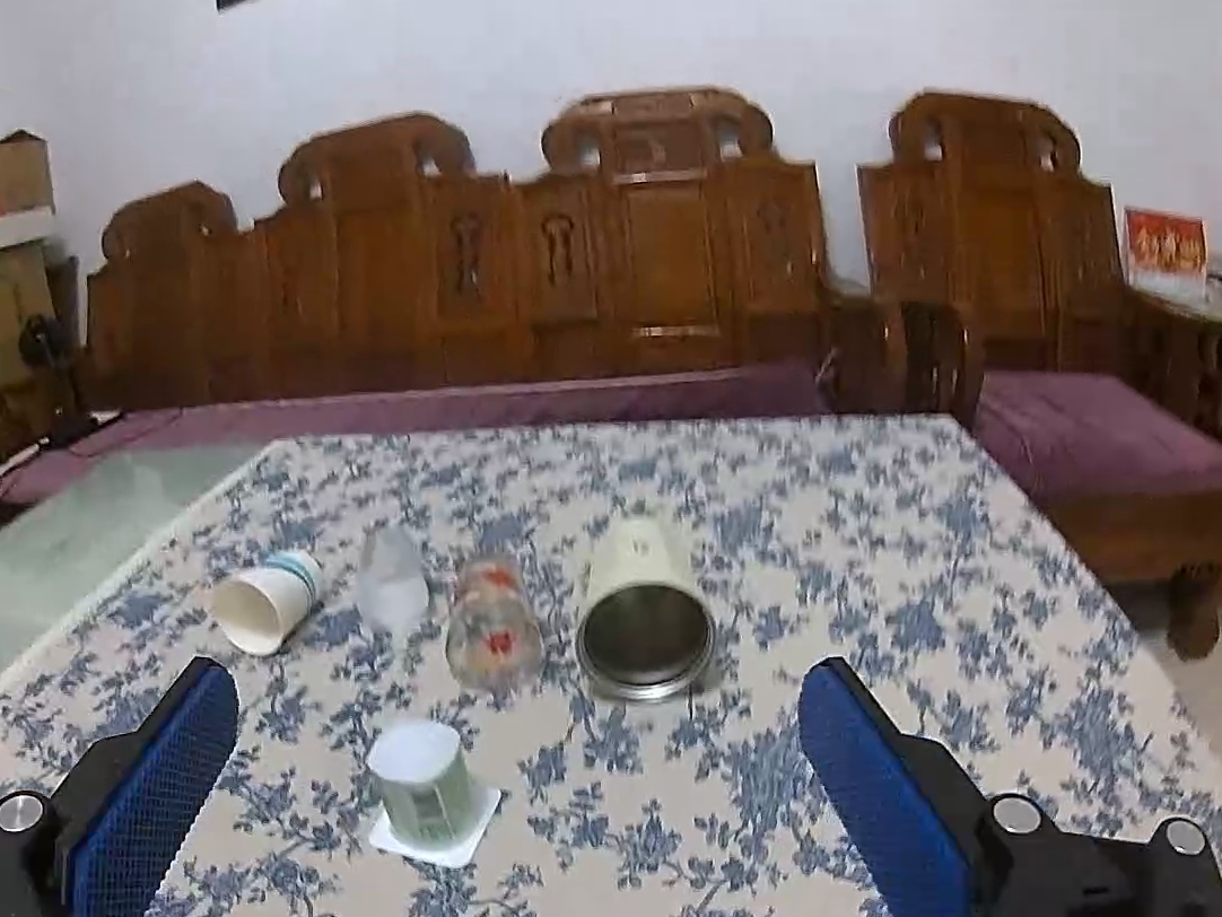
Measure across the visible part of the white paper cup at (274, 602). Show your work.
Real span ≈ 6.1 cm
Edges: (243, 571), (297, 625)
Apparent span = √((297 − 243)² + (625 − 571)²) = 76 px
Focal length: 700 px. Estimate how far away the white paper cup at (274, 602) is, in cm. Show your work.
Depth = focal length × real span ÷ apparent span = 700 × 6.1 ÷ 76 = 56.2 cm
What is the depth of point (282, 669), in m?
0.514
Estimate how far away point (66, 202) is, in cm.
187.8
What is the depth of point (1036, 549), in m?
0.506
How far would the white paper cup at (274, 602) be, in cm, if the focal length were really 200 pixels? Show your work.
Depth = focal length × real span ÷ apparent span = 200 × 6.1 ÷ 76 = 16.1 cm
